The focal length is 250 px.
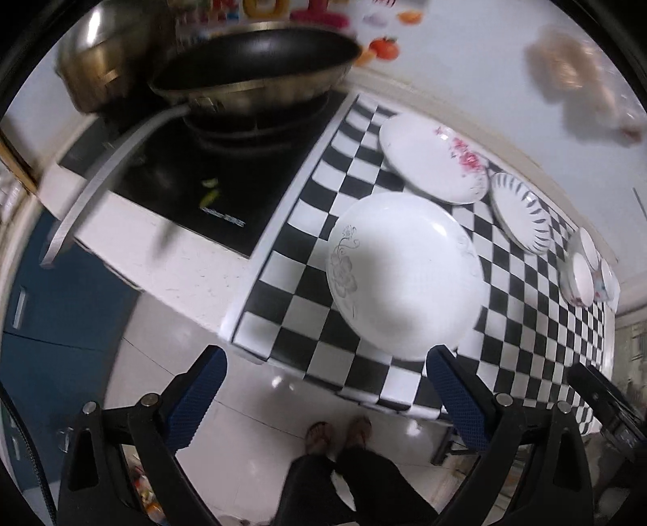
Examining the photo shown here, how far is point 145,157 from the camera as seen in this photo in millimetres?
299

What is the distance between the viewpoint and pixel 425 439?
2.898 ft

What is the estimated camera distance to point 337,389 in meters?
0.241

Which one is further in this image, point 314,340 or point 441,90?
point 441,90

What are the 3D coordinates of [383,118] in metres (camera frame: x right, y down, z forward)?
(0.110, -0.292, 0.390)

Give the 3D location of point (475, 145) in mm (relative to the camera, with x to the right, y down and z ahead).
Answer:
(332, -284, 416)

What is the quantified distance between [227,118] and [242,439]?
1.071 meters

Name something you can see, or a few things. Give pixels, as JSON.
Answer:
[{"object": "wok", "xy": [254, 64]}]

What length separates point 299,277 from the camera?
27.1 centimetres

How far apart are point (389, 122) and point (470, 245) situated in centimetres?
24.6

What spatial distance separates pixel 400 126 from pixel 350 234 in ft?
0.826

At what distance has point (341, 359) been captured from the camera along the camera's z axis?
249 millimetres

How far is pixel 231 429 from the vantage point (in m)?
0.826

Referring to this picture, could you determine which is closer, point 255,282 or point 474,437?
point 474,437

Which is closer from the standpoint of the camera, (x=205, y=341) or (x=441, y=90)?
(x=441, y=90)

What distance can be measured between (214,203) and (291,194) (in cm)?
10.0

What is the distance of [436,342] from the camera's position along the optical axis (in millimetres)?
257

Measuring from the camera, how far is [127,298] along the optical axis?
0.820m
